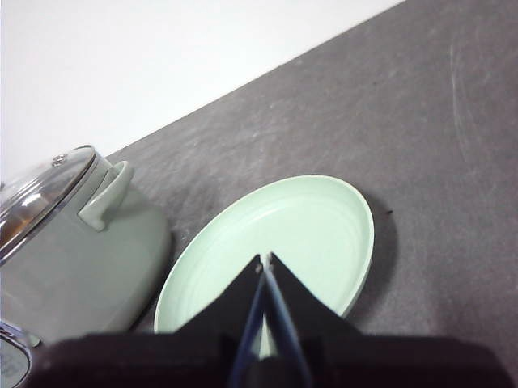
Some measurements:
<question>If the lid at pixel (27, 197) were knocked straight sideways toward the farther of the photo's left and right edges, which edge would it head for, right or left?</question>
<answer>right</answer>
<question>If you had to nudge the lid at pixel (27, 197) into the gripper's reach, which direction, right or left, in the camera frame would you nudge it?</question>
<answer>right</answer>
